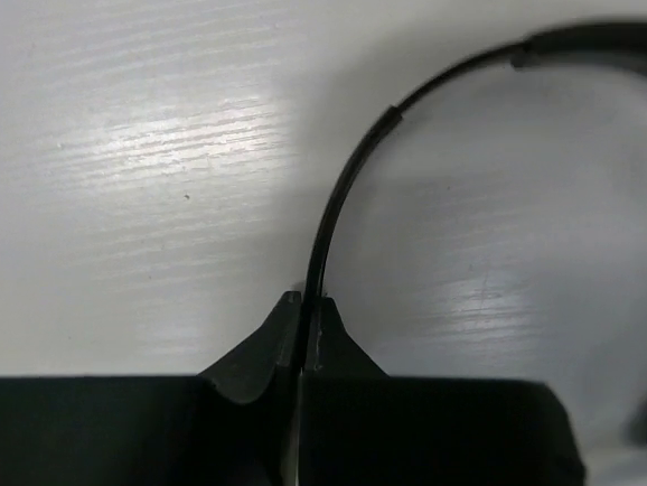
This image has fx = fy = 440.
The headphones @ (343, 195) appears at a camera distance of 13.9cm.
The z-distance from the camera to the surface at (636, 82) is 13.4cm.
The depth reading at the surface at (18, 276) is 14.9cm.
